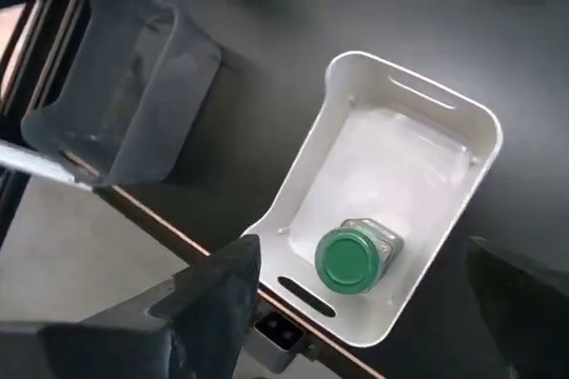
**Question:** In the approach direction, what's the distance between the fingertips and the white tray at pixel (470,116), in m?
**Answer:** For the fingertips to be even with the white tray at pixel (470,116), the arm must advance 0.163 m.

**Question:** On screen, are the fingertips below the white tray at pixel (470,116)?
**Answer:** Yes.

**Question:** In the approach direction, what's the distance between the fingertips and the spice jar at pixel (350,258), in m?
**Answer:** For the fingertips to be even with the spice jar at pixel (350,258), the arm must advance 0.097 m.

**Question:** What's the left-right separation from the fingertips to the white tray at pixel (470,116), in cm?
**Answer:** The left/right displacement of the white tray at pixel (470,116) relative to the tool tip is 9.0 cm to the right.

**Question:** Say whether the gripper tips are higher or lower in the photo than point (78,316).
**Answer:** In the photo, the gripper tips appear higher than point (78,316).

